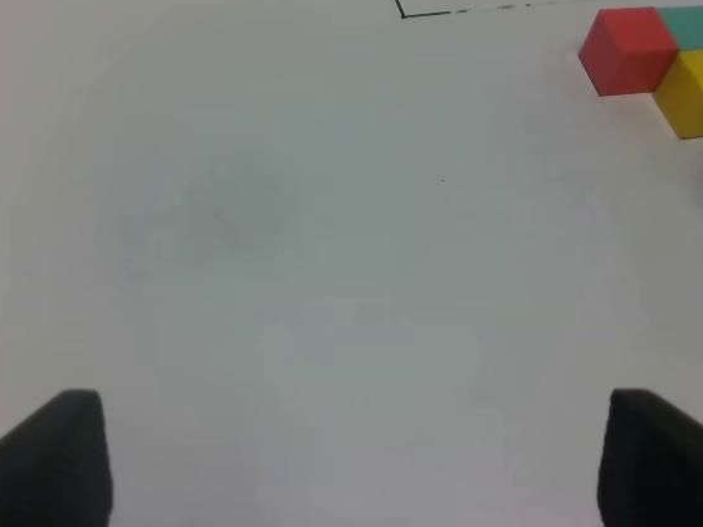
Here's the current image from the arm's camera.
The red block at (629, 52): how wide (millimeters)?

Close to 59mm.

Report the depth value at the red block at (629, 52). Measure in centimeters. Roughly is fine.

The camera is 45cm from the red block at (629, 52).

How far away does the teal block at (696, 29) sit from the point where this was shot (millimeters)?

The teal block at (696, 29) sits about 466mm away.

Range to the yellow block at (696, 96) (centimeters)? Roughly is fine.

The camera is 45cm from the yellow block at (696, 96).

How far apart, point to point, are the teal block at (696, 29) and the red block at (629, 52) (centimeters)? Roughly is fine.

~5cm

